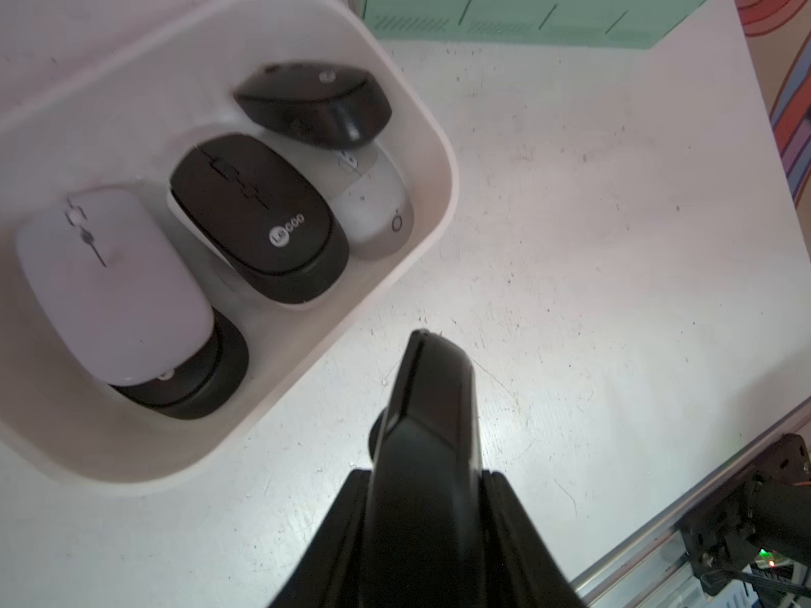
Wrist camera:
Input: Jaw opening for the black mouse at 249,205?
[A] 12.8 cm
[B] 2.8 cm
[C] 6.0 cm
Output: C
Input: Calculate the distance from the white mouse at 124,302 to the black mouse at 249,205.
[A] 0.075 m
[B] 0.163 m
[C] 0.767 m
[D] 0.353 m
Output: A
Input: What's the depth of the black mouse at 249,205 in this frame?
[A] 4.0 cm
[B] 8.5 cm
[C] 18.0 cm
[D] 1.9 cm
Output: C
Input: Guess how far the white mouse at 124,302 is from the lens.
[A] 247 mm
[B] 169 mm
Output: B
